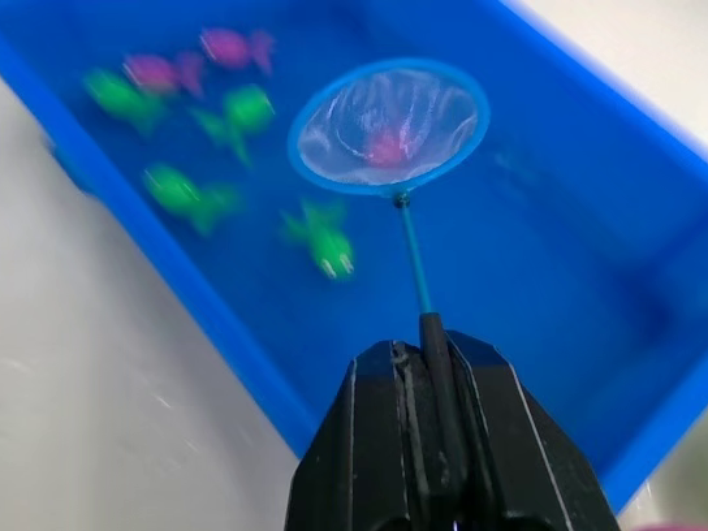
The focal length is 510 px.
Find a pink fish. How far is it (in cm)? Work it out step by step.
Location: (234, 51)
Edge pixels: (205, 47), (271, 53)
Apparent size = √((271 − 205)² + (53 − 47)²) = 66 px
Actual size ≈ 3.4 cm
Distance from the camera = focal length × actual size / apparent size = 510 × 3.4 / 66 = 26.3 cm
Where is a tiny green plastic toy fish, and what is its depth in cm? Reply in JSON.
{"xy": [318, 231], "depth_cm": 22.7}
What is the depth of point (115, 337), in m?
0.227
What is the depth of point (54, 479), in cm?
20.4
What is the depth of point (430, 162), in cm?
18.6
